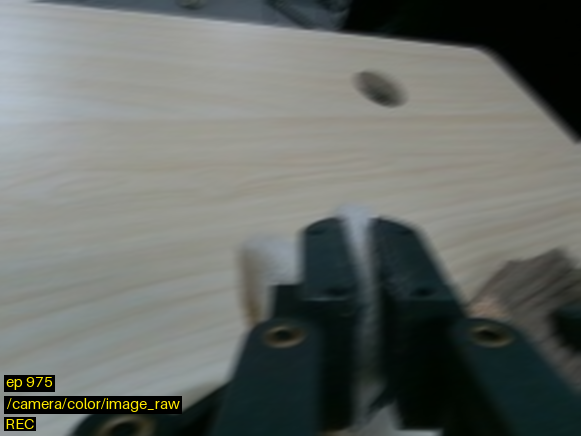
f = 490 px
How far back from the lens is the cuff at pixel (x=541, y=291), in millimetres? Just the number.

280

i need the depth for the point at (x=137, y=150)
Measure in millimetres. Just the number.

281

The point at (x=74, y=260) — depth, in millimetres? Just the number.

225

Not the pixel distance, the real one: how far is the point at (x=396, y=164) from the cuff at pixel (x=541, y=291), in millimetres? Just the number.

142

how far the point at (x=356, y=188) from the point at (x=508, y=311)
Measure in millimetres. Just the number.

126

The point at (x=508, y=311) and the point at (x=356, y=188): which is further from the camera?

point at (x=356, y=188)

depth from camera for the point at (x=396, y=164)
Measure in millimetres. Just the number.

372

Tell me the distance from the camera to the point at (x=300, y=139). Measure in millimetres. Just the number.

344

